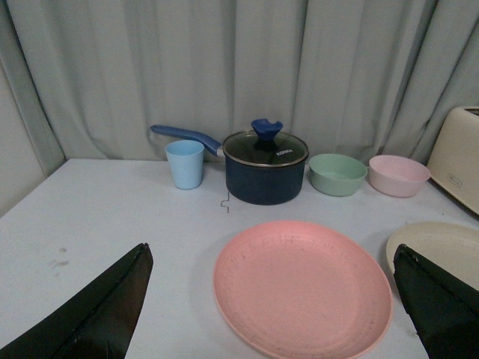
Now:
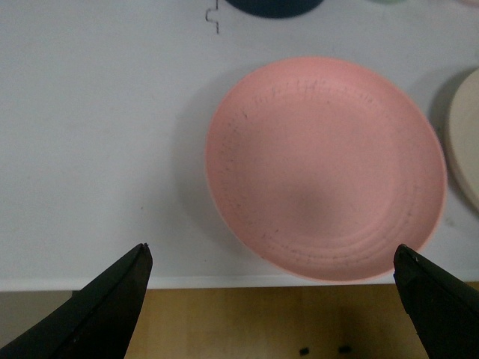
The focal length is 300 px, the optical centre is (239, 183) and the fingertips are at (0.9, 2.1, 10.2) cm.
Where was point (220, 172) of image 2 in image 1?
[224, 290]
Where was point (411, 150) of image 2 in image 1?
[366, 278]
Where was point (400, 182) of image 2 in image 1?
[362, 300]
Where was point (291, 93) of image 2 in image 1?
[276, 244]
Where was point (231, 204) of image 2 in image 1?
[231, 311]
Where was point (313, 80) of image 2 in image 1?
[290, 235]
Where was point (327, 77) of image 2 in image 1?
[300, 233]
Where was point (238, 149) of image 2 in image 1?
[237, 277]
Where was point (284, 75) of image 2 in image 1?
[270, 232]
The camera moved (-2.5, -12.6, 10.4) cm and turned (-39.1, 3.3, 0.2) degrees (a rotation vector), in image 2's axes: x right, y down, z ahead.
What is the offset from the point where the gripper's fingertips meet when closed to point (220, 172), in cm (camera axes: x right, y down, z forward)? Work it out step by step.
In image 1: (224, 290)
Lens distortion: small
Without the rotation = (224, 290) rotated by (39.1, -3.3, -0.2) degrees = (206, 77)
Parallax in y = 77 - 172 = -95 px
Pixels from centre = 77 - 183 = -106 px
Depth = (focal length × move down - pixels from centre × move ahead) / parallax = (300 × (-12.6) - (-106) × 10.4) / (-95) = (-3780 - (-1102.4)) / (-95) = -2677.6 / (-95) = 28.2 cm
Right of the camera = (x - centre x) × depth / focal length = (220 - 239) × 28.2 / 300 = -1.8 cm
Down from the camera = (y - centre y) × depth / focal length = (172 - 183) × 28.2 / 300 = -1.0 cm
Offset = (right, down, depth) - fingertips = (-1.8, -1.0, 28.2) - (0.9, 2.1, 10.2) = (-2.7, -3.1, 18.0) cm
Between the fingers? no
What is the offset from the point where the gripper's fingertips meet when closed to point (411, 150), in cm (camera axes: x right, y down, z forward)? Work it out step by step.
In image 1: (366, 278)
Lens distortion: small
Without the rotation = (366, 278) rotated by (39.1, -3.3, -0.2) degrees = (348, 64)
Parallax in y = 64 - 150 = -86 px
Pixels from centre = 64 - 183 = -119 px
Depth = (focal length × move down - pixels from centre × move ahead) / parallax = (300 × (-12.6) - (-119) × 10.4) / (-86) = (-3780 - (-1237.6)) / (-86) = -2542.4 / (-86) = 29.6 cm
Right of the camera ≈ 17.2 cm
Down from the camera ≈ -3.3 cm
Offset = (right, down, depth) - fingertips = (17.2, -3.3, 29.6) - (0.9, 2.1, 10.2) = (16.3, -5.4, 19.4) cm
Between the fingers? no
